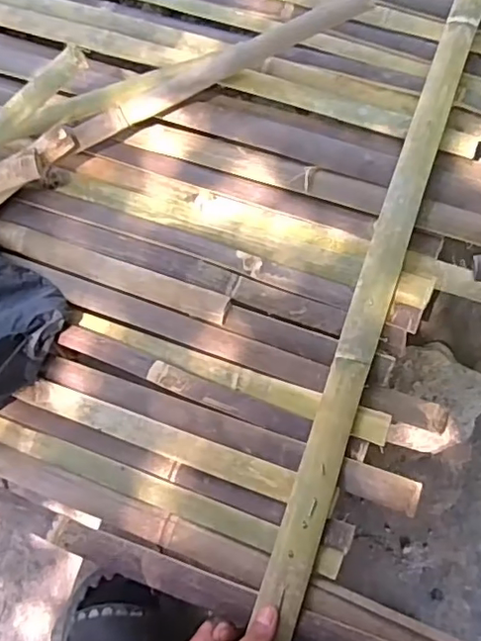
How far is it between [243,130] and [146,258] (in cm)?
17.9

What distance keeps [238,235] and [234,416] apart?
192 mm

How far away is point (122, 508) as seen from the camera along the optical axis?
0.551 m

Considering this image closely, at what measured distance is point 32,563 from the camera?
2.226ft

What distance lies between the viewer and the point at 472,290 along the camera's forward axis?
0.546 metres

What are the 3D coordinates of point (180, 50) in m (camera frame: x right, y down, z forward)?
(-0.064, -0.306, 0.669)

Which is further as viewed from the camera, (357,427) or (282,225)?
(282,225)

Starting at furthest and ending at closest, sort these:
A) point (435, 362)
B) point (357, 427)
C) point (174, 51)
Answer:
point (174, 51) > point (435, 362) > point (357, 427)

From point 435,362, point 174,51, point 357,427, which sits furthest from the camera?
point 174,51

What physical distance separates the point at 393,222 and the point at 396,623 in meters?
0.378

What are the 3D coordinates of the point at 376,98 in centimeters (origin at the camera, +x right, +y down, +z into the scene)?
(15.4, -24.2, 62.2)

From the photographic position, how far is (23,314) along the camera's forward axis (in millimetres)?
612

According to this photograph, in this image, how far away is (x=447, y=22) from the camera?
0.614 meters

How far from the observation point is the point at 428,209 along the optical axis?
1.867ft

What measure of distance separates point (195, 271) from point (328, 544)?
0.985 ft

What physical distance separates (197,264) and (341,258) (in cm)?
15.1

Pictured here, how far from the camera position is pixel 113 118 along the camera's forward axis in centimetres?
64.1

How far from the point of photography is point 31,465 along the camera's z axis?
591mm

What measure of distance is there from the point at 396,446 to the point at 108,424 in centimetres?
30.4

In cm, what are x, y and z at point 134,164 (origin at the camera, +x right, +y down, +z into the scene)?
(-11.6, -17.3, 65.8)

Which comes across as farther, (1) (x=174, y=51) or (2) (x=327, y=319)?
(1) (x=174, y=51)

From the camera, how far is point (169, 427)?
1.847ft

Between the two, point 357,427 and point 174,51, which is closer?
point 357,427
